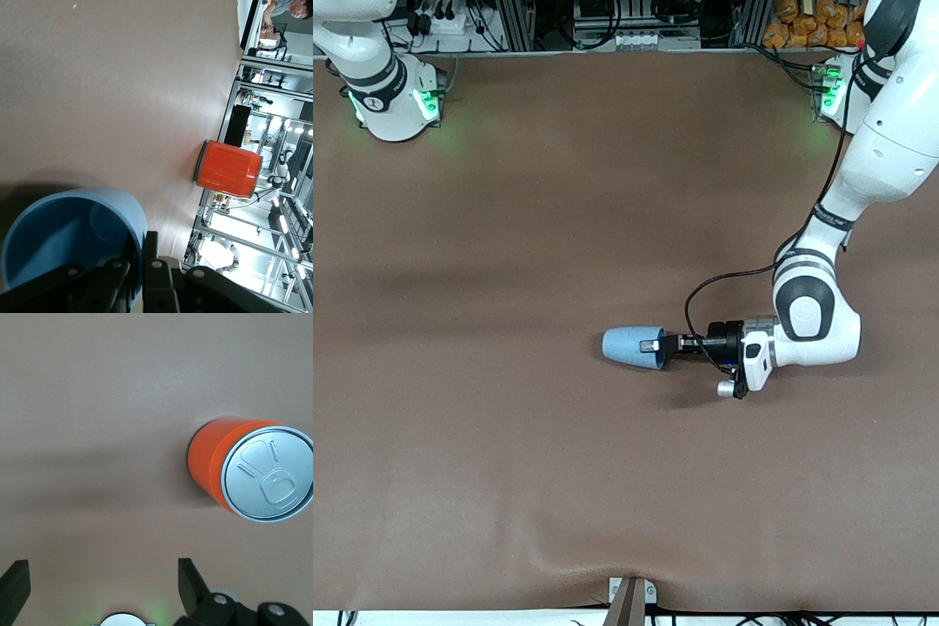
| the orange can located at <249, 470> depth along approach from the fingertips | 251 mm |
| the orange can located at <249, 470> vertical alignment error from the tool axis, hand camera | 31 mm up |
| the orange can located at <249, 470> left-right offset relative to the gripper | 224 mm to the right |
